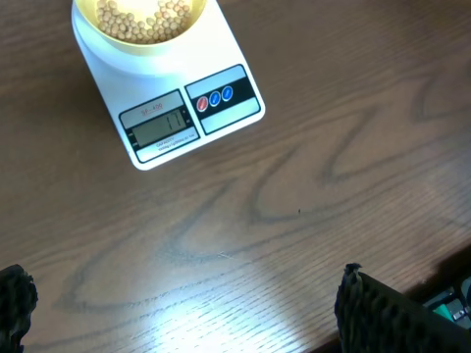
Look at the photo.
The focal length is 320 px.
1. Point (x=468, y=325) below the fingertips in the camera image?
Yes.
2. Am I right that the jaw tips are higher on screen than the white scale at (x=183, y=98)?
No.
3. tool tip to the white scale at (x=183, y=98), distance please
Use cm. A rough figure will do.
Something like 26 centimeters.
